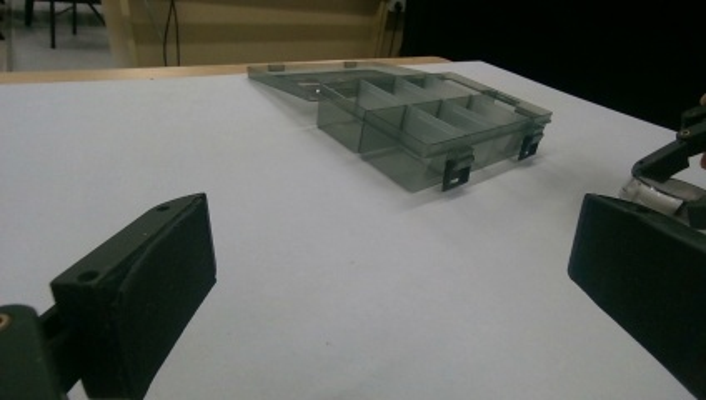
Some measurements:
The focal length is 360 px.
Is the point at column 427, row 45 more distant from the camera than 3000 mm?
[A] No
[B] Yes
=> [A] No
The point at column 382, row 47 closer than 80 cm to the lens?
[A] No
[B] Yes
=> [A] No
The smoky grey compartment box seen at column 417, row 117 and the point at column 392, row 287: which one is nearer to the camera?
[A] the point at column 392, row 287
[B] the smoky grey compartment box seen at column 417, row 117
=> [A] the point at column 392, row 287
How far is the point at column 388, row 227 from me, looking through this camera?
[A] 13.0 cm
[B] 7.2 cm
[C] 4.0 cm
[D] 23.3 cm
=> [D] 23.3 cm
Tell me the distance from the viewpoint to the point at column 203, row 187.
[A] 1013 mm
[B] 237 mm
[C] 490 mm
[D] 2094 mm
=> [B] 237 mm
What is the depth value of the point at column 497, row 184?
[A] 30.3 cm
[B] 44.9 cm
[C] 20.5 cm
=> [A] 30.3 cm
